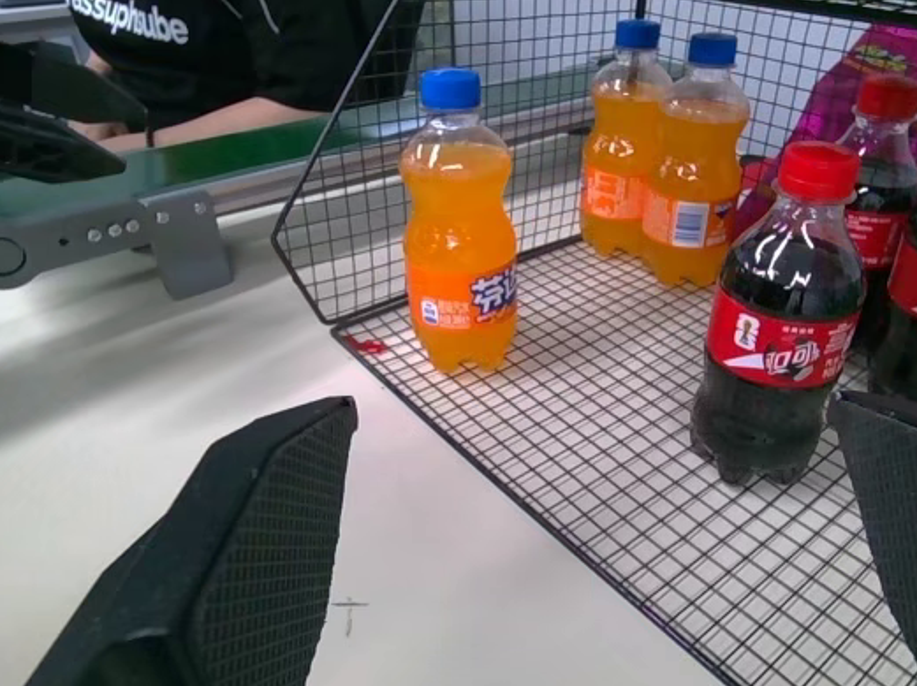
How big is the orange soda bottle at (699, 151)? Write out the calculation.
Actual size ≈ 15.6 cm
Endpoints: (679, 282), (717, 34)
Apparent size = √((717 - 679)² + (282 - 34)²) = 251 px
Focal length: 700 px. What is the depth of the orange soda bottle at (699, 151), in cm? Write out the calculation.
Distance = focal length · actual size / apparent size = 700 · 15.6 / 251 = 43.5 cm
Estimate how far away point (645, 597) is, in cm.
28.5
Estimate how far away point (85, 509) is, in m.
0.315
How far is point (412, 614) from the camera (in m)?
0.275
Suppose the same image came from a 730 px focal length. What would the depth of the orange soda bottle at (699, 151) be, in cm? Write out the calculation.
Distance = focal length · actual size / apparent size = 730 · 15.6 / 251 = 45.4 cm
